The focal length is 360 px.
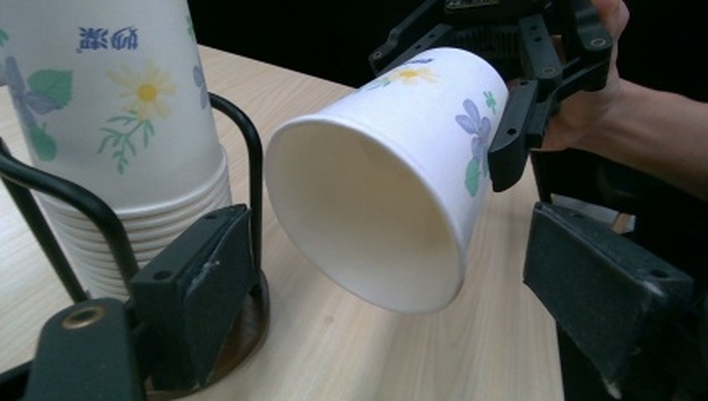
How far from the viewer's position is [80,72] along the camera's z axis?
0.345 ft

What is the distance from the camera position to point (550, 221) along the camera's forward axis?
81 mm

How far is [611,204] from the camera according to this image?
1.158ft

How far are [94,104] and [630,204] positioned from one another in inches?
16.39

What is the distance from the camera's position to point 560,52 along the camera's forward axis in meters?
0.164

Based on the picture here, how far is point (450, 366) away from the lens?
22.5 cm

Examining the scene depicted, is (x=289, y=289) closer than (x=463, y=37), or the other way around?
(x=463, y=37)

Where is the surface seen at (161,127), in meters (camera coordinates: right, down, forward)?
(-0.067, -0.025, 0.124)

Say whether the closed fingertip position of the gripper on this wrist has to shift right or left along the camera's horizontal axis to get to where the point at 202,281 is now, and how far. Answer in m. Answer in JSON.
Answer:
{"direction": "left", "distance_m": 0.039}

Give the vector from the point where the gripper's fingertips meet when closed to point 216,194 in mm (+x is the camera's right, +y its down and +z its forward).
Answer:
(-70, -10, 44)

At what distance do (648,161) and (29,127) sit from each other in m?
0.353

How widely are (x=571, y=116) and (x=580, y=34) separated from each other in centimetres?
9.6

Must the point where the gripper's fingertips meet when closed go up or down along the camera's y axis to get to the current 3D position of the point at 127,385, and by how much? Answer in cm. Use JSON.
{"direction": "down", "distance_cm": 1.8}

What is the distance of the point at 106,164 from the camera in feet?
0.395

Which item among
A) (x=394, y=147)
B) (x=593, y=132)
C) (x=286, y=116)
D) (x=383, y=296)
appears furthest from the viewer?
(x=286, y=116)

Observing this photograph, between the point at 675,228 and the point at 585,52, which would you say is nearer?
the point at 585,52

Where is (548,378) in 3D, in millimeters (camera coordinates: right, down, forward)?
(124, 113, 229)

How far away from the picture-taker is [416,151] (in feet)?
0.277

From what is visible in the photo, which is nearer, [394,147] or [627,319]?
[627,319]

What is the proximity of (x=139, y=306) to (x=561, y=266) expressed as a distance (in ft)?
0.273

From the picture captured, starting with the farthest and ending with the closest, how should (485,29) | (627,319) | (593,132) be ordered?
(593,132) > (485,29) > (627,319)

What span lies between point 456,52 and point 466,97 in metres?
0.033

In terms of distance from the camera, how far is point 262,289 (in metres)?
0.232

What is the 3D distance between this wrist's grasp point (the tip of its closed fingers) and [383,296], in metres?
0.024

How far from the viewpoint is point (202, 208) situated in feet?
0.496

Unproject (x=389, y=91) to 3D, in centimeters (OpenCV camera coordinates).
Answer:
(1.0, -3.2, 10.4)

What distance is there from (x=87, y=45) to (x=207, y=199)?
0.223ft
